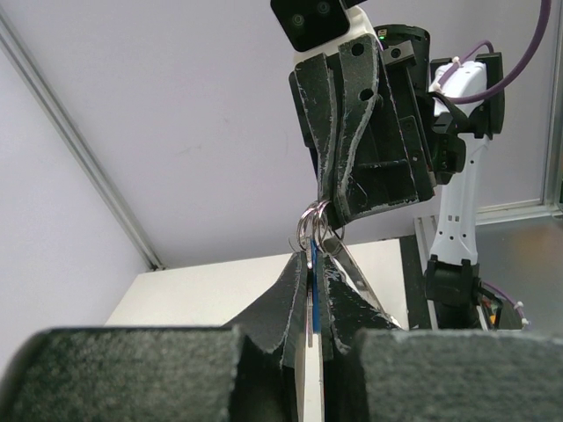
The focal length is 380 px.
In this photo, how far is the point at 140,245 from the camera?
1055mm

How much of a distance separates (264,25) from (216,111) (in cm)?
20.2

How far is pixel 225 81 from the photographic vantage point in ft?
2.542

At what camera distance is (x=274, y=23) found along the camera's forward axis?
0.696 m

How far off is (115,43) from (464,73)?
2.140 feet

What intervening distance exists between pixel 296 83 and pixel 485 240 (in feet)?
2.245

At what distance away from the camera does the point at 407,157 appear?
0.210 metres

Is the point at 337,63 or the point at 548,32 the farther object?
the point at 548,32

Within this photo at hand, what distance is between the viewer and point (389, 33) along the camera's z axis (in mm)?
286

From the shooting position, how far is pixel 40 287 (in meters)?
0.786

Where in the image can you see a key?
(314,302)

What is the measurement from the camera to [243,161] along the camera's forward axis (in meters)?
0.873

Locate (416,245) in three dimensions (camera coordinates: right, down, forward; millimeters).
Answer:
(295, 76, 806)

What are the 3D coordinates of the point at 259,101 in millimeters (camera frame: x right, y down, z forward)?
(-42, -223, 786)

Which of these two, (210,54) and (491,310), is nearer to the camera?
(491,310)

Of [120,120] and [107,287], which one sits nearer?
[120,120]

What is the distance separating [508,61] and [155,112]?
2.323 ft

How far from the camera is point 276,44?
0.715m
